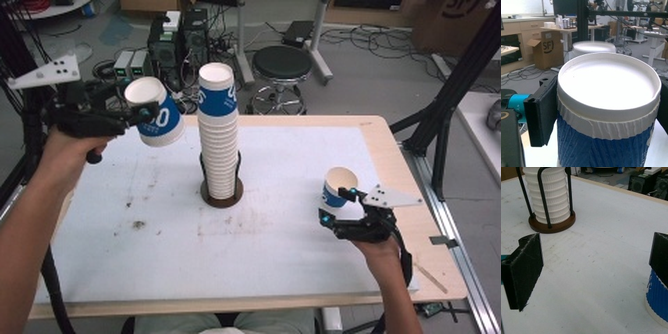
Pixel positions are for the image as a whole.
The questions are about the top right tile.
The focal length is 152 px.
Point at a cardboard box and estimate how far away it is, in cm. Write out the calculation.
Pixel: (545, 49)
Edge pixels: (543, 31), (552, 66)
Size in pixels = √((552 - 543)² + (66 - 31)²) = 36 px
True size ≈ 61.1 cm
Distance from the camera = focal length · true size / size in pixels = 152 · 61.1 / 36 = 258.0 cm
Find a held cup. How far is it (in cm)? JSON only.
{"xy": [607, 115], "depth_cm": 7.0}
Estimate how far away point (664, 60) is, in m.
3.31
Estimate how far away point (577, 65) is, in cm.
11.0
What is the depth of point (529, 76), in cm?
240.7
